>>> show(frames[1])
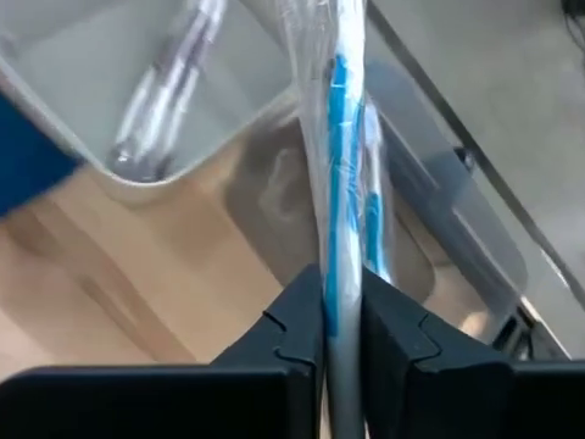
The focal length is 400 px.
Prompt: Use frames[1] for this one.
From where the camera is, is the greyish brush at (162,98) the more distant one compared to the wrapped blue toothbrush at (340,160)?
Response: Yes.

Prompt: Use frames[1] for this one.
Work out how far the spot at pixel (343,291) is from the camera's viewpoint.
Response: The camera is 7.9 centimetres from the spot at pixel (343,291).

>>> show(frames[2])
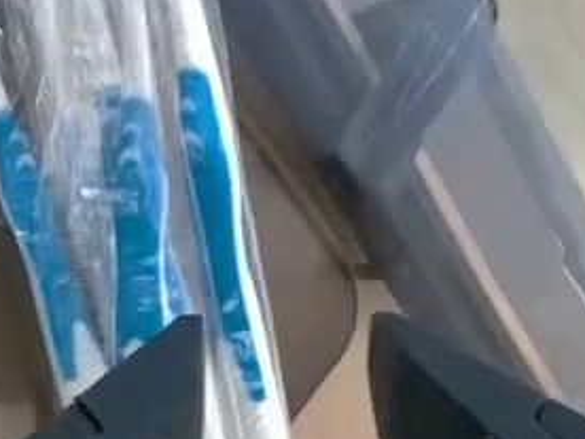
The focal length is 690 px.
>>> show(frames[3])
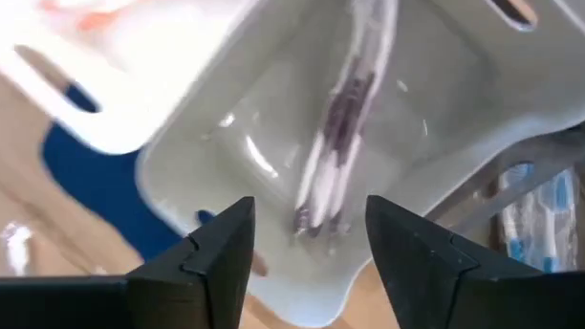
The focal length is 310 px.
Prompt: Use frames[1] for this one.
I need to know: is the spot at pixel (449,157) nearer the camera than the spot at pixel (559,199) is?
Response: Yes.

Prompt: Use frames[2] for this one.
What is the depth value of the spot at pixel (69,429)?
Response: Around 6.7 centimetres.

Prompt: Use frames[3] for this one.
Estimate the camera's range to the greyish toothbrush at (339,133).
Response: That's 20.8 centimetres.

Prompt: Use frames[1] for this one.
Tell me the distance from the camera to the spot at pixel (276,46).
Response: It's 32.4 centimetres away.

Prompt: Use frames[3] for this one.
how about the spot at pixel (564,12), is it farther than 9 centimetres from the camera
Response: Yes.

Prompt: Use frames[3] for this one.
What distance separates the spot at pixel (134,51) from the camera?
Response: Its depth is about 22.3 centimetres.

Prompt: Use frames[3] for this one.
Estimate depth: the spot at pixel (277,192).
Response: I'd say 23.8 centimetres.

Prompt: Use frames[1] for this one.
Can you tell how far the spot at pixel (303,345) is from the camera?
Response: About 6.4 centimetres.

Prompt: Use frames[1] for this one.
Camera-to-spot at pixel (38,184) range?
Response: It's 23.8 centimetres away.

